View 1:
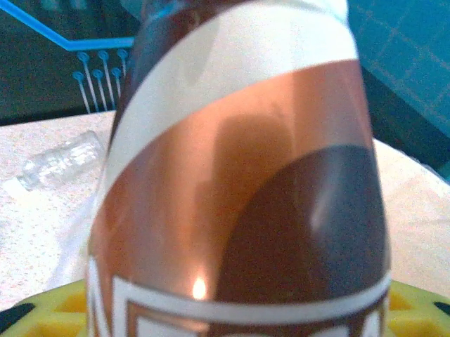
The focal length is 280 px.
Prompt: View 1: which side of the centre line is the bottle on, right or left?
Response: left

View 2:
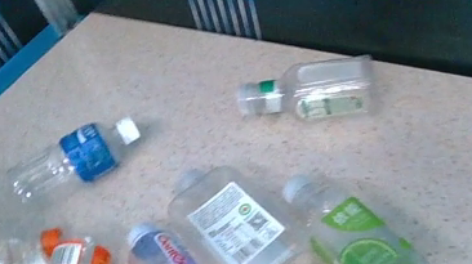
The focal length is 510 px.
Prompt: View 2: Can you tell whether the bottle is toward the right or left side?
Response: right

